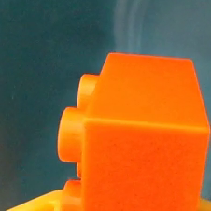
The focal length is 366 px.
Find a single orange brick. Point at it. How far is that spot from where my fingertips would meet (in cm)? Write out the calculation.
Where the fingertips would meet: pixel (130, 210), depth ≈ 9.3 cm
Single orange brick: pixel (142, 160), depth ≈ 5.7 cm
Forward = object depth − fingertip depth = 5.7 − 9.3 = -3.6 cm
Right of the fingertips ≈ 0.2 cm
Down from the fingertips ≈ -2.1 cm
Distance = √(forward² + right² + down²) = √((-3.6)² + 0.2² + (-2.1)²) = 4.2 cm
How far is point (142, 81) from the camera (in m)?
0.071
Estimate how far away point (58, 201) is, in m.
0.082
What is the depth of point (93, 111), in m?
0.058
